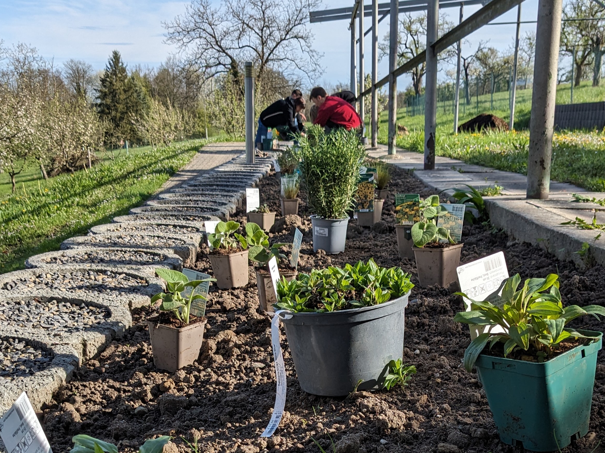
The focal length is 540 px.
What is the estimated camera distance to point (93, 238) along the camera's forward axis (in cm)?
454

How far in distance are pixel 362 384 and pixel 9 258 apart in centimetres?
536

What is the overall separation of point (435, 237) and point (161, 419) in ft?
5.34

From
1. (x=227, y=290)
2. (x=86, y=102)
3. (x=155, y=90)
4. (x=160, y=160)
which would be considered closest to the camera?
(x=227, y=290)

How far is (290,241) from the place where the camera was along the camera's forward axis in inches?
172

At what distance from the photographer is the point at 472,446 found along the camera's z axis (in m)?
1.46

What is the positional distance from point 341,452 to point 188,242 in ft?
9.94

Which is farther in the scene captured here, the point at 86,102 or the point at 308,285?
the point at 86,102

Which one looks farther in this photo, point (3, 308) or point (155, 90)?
point (155, 90)

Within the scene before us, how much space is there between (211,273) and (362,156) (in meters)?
1.62

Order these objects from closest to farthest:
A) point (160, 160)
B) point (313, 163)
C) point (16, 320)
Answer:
point (16, 320)
point (313, 163)
point (160, 160)

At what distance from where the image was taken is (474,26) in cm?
465

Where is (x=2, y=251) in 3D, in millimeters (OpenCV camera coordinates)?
(-3488, 295, 6344)

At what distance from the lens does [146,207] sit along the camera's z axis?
591cm

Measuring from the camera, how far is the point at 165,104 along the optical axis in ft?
111

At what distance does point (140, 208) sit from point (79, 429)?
4.23 meters

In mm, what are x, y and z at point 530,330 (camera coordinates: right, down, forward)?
(589, 269, 1377)

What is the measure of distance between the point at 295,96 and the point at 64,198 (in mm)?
5209

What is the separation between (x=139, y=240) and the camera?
4.42m

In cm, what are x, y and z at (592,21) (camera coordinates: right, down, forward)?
(1416, -1002, 2591)

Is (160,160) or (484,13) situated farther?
(160,160)

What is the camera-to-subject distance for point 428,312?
8.39 feet

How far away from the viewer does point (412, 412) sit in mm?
1697
